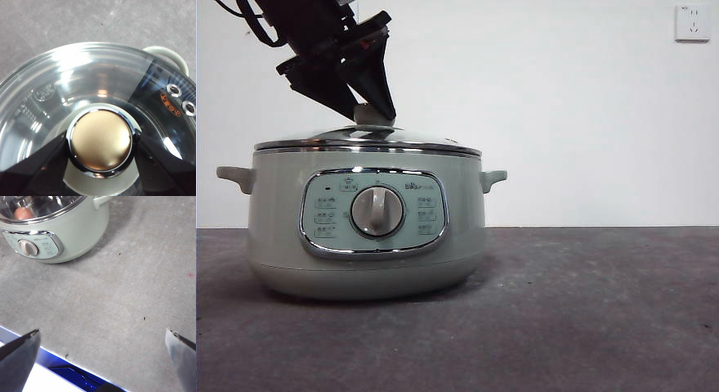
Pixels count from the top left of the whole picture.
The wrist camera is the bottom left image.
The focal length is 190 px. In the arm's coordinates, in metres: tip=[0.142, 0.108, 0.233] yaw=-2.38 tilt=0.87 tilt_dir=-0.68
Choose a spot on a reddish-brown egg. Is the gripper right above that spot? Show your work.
Reddish-brown egg: at (22, 213)
Going straight down, the gripper lands at: (124, 373)
Offset right in the image ≈ -0.204 m
Offset up in the image ≈ 0.313 m
Image right, in the arm's axes = (cos(yaw), sin(yaw)) = (cos(-2.38), sin(-2.38)) = (-0.724, -0.690)
Image up, in the arm's axes = (-sin(yaw), cos(yaw)) = (0.690, -0.724)
Move = offset right × image right + offset up × image up = -0.204 × (-0.724, -0.690) + 0.313 × (0.690, -0.724) = (0.364, -0.086) m
New position = tip + move = (0.142, 0.108) + (0.364, -0.086) = (0.506, 0.022) m
Length of the move = √(0.364² + (-0.086)²) = 0.374 m
Lined up (within 0.02 m)? 0.374 ≥ 0.02, so no
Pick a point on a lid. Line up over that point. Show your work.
Lid: at (44, 206)
Going straight down, the gripper lands at: (124, 373)
Offset right in the image ≈ -0.174 m
Offset up in the image ≈ 0.366 m
Image right, in the arm's axes = (cos(yaw), sin(yaw)) = (cos(-2.38), sin(-2.38)) = (-0.724, -0.690)
Image up, in the arm's axes = (-sin(yaw), cos(yaw)) = (0.690, -0.724)
Move = offset right × image right + offset up × image up = -0.174 × (-0.724, -0.690) + 0.366 × (0.690, -0.724) = (0.379, -0.145) m
New position = tip + move = (0.142, 0.108) + (0.379, -0.145) = (0.521, -0.037) m
Length of the move = √(0.379² + (-0.145)²) = 0.406 m
Lined up to begin with (within 0.02 m)? 0.406 ≥ 0.02, so no
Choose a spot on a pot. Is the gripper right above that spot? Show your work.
Pot: at (78, 230)
Going straight down, the gripper lands at: (124, 373)
Offset right in the image ≈ -0.074 m
Offset up in the image ≈ 0.247 m
Image right, in the arm's axes = (cos(yaw), sin(yaw)) = (cos(-2.38), sin(-2.38)) = (-0.724, -0.690)
Image up, in the arm's axes = (-sin(yaw), cos(yaw)) = (0.690, -0.724)
Move = offset right × image right + offset up × image up = -0.074 × (-0.724, -0.690) + 0.247 × (0.690, -0.724) = (0.224, -0.128) m
New position = tip + move = (0.142, 0.108) + (0.224, -0.128) = (0.366, -0.020) m
Length of the move = √(0.224² + (-0.128)²) = 0.258 m
Lined up (within 0.02 m)? 0.258 ≥ 0.02, so no
